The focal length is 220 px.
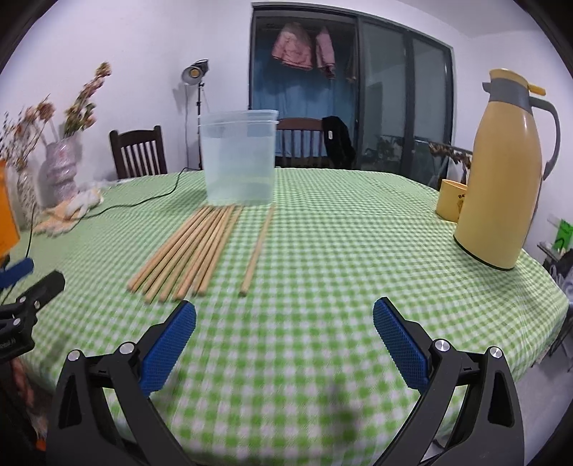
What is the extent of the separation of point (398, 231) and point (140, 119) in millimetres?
1501

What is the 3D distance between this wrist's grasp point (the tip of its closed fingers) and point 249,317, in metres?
0.059

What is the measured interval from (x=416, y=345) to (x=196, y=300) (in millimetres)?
178

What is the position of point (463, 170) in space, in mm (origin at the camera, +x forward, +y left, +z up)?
(1397, -1576, 586)

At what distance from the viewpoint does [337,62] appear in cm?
232.6

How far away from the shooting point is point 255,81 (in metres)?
2.585

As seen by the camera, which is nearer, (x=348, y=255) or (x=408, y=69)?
(x=348, y=255)

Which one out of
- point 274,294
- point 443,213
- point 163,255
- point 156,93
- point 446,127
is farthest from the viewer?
point 446,127

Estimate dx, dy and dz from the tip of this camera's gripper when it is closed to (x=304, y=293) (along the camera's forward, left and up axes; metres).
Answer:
(0.070, -0.018, -0.015)

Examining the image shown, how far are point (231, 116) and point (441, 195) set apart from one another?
0.452 metres

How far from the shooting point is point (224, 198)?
1.328 ft

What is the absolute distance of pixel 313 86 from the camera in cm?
262.7

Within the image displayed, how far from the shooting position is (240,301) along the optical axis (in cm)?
18.7

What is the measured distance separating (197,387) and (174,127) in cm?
193.9

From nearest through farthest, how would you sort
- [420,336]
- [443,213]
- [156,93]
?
1. [420,336]
2. [443,213]
3. [156,93]

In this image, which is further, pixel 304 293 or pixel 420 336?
pixel 304 293

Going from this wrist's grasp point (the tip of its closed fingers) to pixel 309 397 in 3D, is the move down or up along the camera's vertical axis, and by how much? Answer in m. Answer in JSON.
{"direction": "down", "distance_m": 0.062}

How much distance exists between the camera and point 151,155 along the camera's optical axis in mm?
977

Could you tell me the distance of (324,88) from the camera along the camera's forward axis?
2.627 m

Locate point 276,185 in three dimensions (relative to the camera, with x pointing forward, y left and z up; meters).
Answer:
(0.547, 0.021, 0.131)

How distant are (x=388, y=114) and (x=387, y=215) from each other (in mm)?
2173

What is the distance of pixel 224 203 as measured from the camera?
1.341 feet

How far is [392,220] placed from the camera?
1.145ft

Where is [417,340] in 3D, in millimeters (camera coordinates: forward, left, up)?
(68, -52, -40)

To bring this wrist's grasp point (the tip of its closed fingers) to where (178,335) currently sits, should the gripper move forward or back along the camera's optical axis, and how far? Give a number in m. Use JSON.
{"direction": "back", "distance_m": 0.041}

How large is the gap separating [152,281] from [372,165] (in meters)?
2.415
